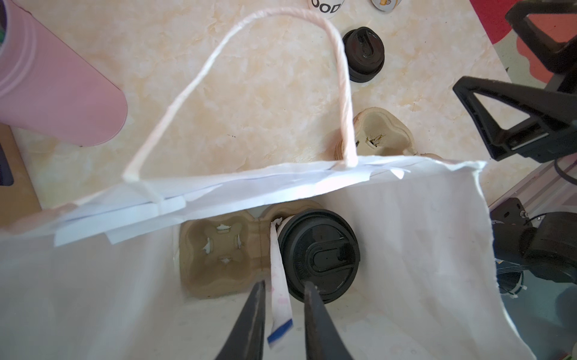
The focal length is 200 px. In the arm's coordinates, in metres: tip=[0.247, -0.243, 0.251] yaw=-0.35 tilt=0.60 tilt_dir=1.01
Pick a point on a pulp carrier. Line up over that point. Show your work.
Pulp carrier: at (218, 255)
Going straight down, the gripper lands at: (276, 274)
Offset right in the image ≈ -0.065 m
Offset up in the image ≈ -0.040 m, after correcting for the viewing angle (in raw pixels, the point is above the landing spot)
Image right, in the arm's axes = (cos(yaw), sin(yaw)) = (cos(-0.35), sin(-0.35)) = (0.939, -0.343)
Image up, in the arm's axes = (-sin(yaw), cos(yaw)) = (0.343, 0.939)
Move = offset right * image right + offset up * image up = -0.065 * (0.939, -0.343) + (-0.040) * (0.343, 0.939) = (-0.075, -0.015) m
New position = tip + move = (0.247, -0.243) + (-0.075, -0.015) = (0.172, -0.258) m
Distance to move = sqrt((-0.075)^2 + (-0.015)^2) = 0.076 m
Lined up already (within 0.02 m)? 0.076 >= 0.02, so no
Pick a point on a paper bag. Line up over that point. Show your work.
Paper bag: at (406, 233)
Going straight down, the gripper lands at: (276, 274)
Offset right in the image ≈ 0.094 m
Offset up in the image ≈ 0.017 m
Image right, in the arm's axes = (cos(yaw), sin(yaw)) = (cos(-0.35), sin(-0.35)) = (0.939, -0.343)
Image up, in the arm's axes = (-sin(yaw), cos(yaw)) = (0.343, 0.939)
Move = offset right * image right + offset up * image up = 0.094 * (0.939, -0.343) + 0.017 * (0.343, 0.939) = (0.094, -0.016) m
New position = tip + move = (0.247, -0.243) + (0.094, -0.016) = (0.341, -0.259) m
Distance to move = sqrt(0.094^2 + (-0.016)^2) = 0.095 m
Lined up already (within 0.02 m)? 0.095 >= 0.02, so no
